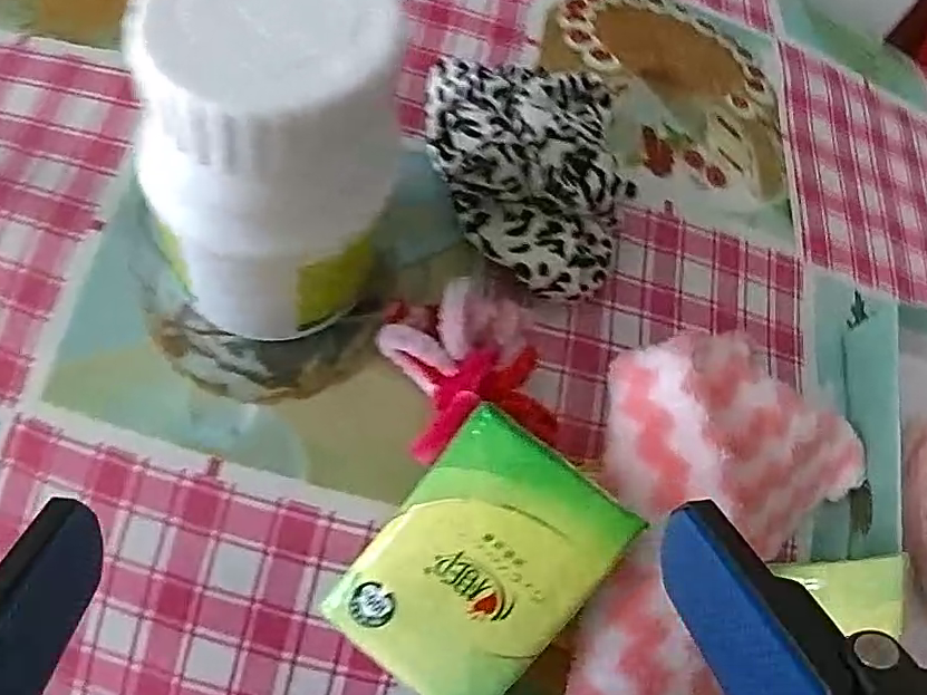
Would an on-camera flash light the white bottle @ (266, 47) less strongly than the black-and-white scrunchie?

No.

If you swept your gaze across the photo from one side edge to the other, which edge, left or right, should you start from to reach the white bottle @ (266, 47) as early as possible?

Left.

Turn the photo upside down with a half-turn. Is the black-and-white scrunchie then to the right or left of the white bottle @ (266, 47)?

Left.

